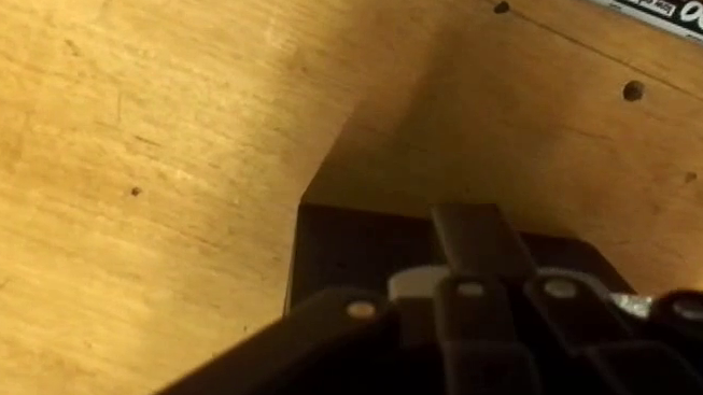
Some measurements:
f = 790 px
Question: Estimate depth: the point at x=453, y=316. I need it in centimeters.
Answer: 12 cm

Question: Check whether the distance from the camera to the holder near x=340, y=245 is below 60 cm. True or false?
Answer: true

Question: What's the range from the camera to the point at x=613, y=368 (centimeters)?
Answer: 10 cm

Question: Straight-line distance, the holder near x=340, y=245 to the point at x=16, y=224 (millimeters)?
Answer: 154 mm

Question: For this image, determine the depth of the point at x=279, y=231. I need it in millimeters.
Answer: 363 mm

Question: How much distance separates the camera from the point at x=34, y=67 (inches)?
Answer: 13 in

